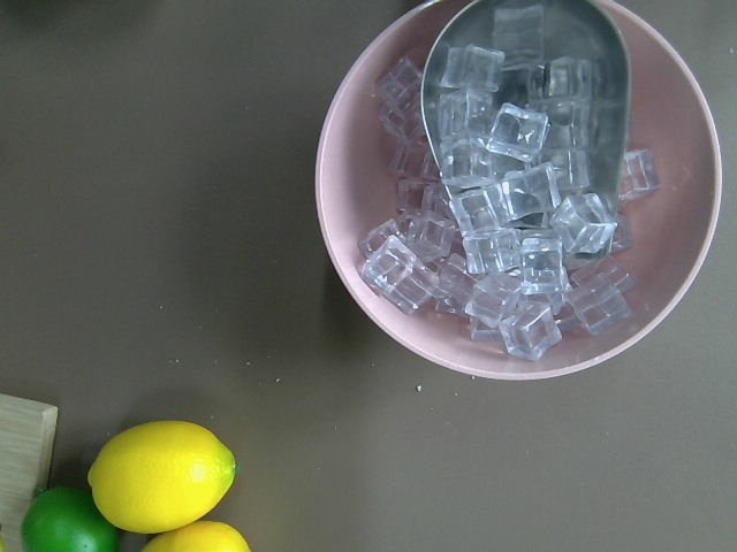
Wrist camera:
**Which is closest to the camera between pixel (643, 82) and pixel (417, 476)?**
Pixel (643, 82).

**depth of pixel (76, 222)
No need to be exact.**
~38 centimeters.

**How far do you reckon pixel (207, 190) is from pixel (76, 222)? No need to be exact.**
~10 centimeters.

